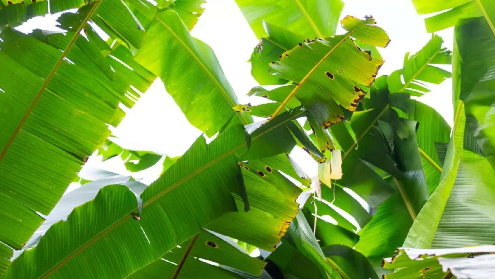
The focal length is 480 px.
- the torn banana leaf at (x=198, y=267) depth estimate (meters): 2.35
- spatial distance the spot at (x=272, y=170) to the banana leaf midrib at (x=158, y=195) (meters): 0.55
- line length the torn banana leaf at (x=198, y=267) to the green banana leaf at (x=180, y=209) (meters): 0.35
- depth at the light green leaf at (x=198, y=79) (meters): 2.93
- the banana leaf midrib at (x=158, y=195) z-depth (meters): 2.19
